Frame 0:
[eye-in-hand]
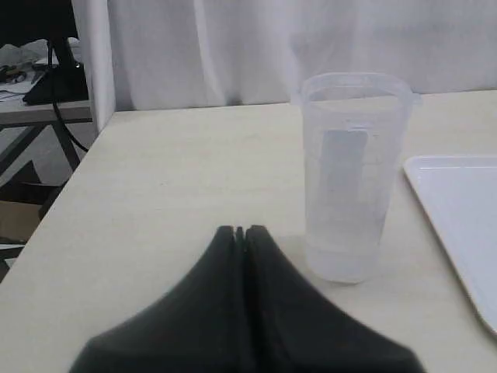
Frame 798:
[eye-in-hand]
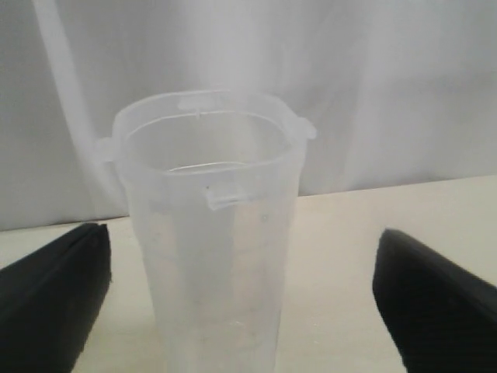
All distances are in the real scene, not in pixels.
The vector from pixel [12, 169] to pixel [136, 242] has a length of 4.9 inches.
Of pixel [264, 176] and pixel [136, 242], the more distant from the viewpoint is pixel [264, 176].
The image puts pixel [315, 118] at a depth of 14.7 inches.
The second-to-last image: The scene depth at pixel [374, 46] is 25.1 inches.
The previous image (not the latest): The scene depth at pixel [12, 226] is 49.8 inches.
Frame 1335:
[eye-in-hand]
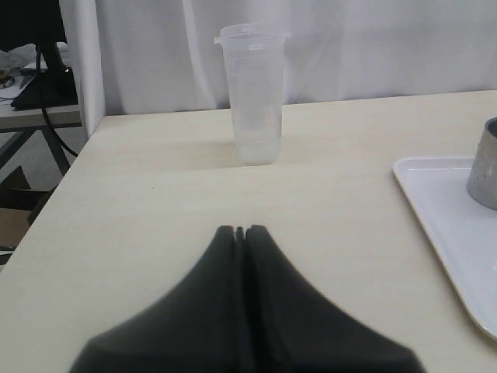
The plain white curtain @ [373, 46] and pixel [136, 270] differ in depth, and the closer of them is pixel [136, 270].
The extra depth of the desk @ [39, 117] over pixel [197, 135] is 4.9 inches.
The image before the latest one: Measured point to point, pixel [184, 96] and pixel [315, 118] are 5.1 inches apart.
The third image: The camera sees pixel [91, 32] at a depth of 23.0 inches.
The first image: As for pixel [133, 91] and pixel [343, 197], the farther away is pixel [133, 91].
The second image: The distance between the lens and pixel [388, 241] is 3.8 inches.
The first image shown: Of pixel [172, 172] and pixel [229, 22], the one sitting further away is pixel [229, 22].
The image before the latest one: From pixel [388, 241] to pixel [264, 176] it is 11.8 inches.
